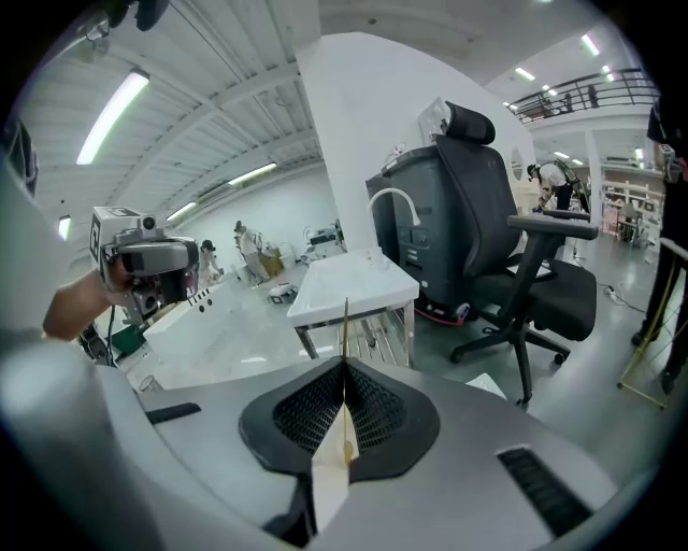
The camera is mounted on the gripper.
The surface at (255, 242) to the surface at (254, 263), how far? (in feet) Answer: 1.6
distance camera the surface at (217, 155)
(in feet) Answer: 6.9
Estimate the camera's range to the surface at (413, 262). (in feet) Answer: 3.5
checking depth order, the surface at (254, 263) or the surface at (239, 280) nearer the camera? Answer: surface at (254, 263)
How far off is the surface at (240, 201) from the surface at (217, 155)? (in feet) Answer: 5.9
